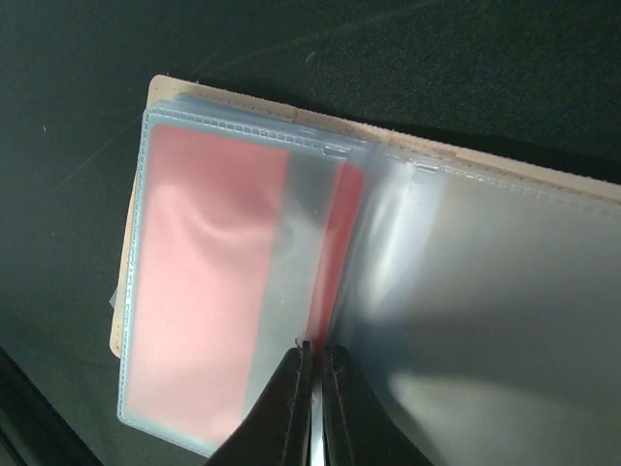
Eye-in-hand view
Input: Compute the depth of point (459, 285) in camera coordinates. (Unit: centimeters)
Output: 7.5
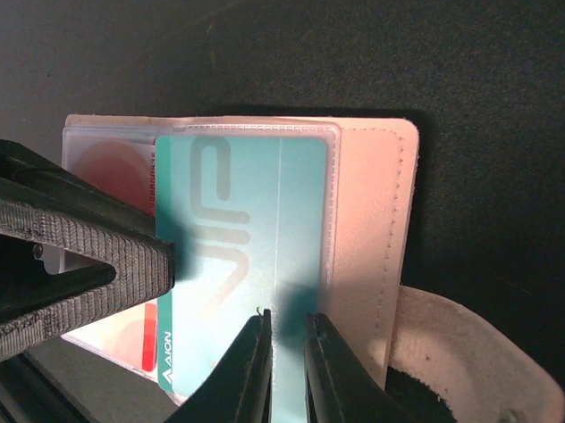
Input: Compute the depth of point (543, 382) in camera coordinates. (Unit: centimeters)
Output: 7.0
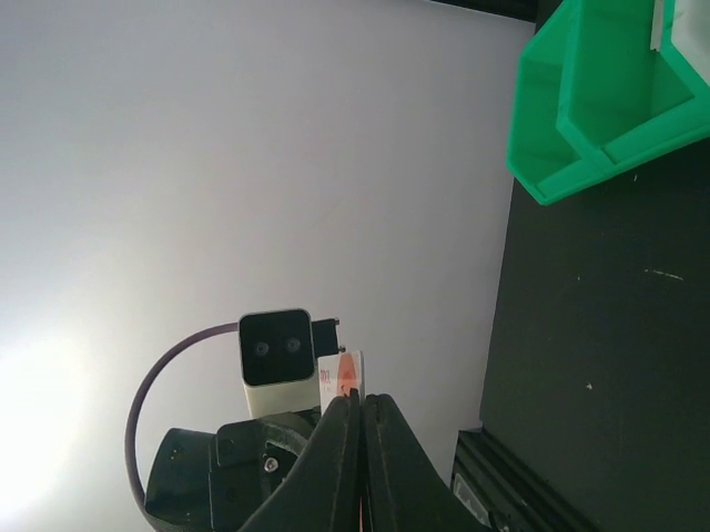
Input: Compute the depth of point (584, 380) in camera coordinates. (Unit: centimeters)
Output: 42.4
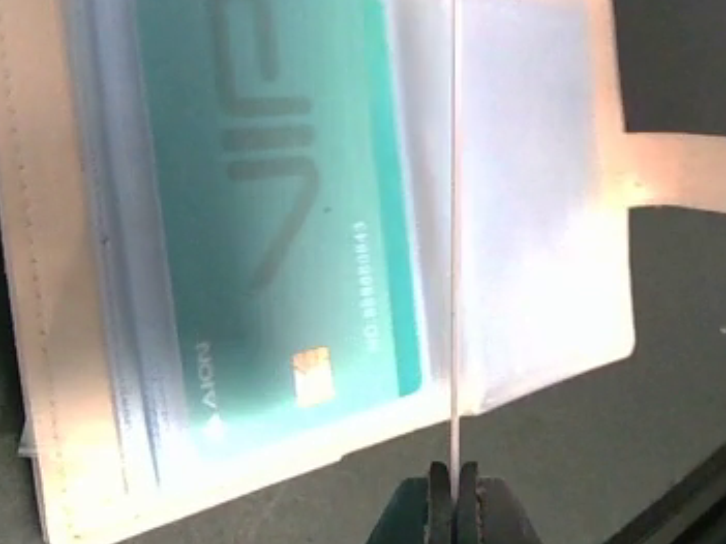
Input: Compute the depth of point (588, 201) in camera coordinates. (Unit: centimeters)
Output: 21.1
